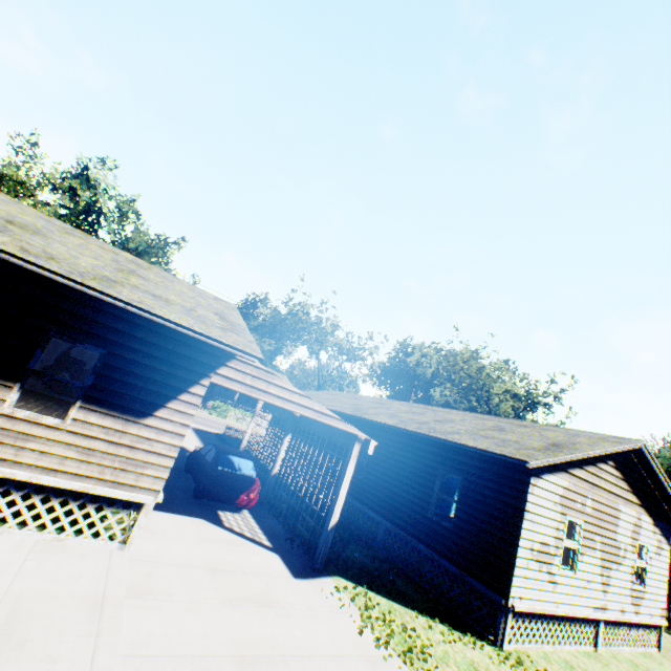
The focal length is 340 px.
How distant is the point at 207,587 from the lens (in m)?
6.54

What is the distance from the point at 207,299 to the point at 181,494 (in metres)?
6.50

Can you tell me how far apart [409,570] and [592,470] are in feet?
22.8

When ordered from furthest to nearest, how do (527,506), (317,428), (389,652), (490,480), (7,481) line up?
(317,428), (490,480), (527,506), (389,652), (7,481)

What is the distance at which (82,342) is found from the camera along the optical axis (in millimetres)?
6621

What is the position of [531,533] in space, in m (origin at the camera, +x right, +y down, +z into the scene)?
(5.32, 5.38, 9.12)

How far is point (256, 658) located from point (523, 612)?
762cm

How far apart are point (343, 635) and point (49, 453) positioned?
6.62 metres

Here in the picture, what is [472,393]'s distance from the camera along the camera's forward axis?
64.1 m

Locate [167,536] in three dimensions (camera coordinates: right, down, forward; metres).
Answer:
(-4.00, 4.78, 7.98)

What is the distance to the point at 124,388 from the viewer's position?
22.7 feet

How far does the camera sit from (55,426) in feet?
20.8

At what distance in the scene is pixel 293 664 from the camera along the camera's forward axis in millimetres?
5352

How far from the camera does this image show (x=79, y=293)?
666cm

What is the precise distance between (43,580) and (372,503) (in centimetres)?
1088

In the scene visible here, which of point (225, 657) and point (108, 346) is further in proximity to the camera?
point (108, 346)

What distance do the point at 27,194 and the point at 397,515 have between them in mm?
49656

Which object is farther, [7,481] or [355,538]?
[355,538]

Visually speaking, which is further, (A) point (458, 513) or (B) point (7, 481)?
(A) point (458, 513)

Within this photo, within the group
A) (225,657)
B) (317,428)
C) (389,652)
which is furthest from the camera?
(317,428)

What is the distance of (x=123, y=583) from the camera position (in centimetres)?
581

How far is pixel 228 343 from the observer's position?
6.75 m

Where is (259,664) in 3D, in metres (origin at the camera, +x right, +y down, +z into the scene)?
(-1.16, 5.01, 5.11)
